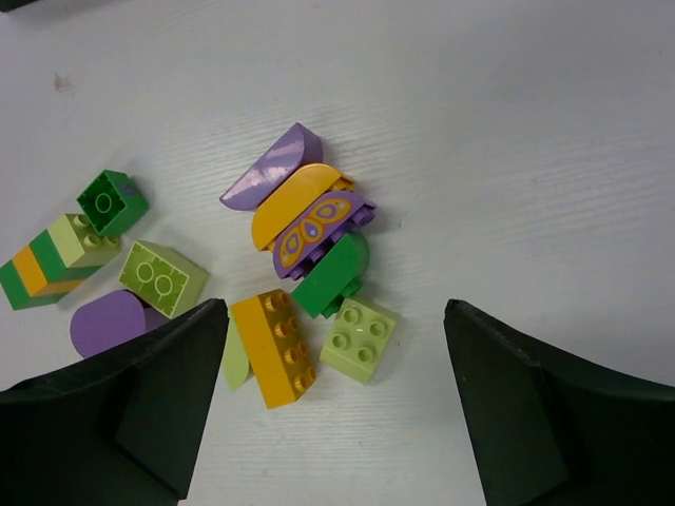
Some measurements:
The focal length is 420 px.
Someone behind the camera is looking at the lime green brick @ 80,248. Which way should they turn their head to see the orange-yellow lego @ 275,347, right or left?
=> right
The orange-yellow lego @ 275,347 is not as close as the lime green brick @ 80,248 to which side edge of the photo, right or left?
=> left
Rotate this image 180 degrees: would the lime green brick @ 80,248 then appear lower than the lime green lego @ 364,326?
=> yes
